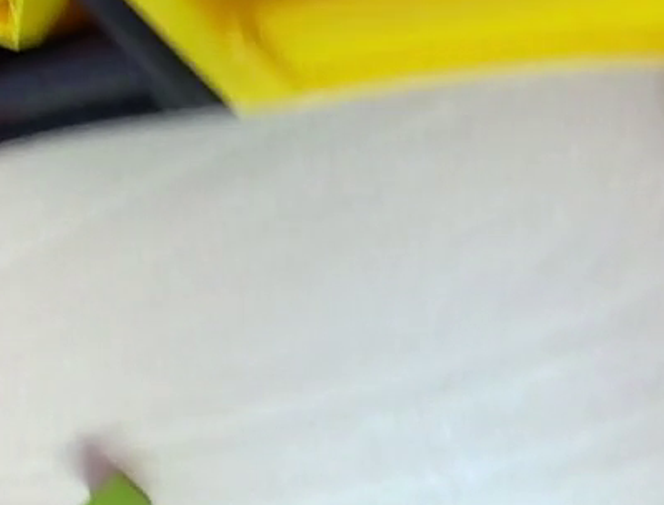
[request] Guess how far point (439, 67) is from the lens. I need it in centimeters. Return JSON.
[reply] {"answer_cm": 13.4}
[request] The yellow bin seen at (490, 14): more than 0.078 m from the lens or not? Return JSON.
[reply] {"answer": true}
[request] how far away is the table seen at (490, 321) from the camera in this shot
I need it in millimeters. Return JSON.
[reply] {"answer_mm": 187}
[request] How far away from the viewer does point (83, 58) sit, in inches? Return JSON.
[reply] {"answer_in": 5.8}
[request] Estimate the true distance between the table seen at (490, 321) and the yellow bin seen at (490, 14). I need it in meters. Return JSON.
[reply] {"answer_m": 0.092}
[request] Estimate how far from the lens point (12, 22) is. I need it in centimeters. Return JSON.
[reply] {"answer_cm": 15.5}
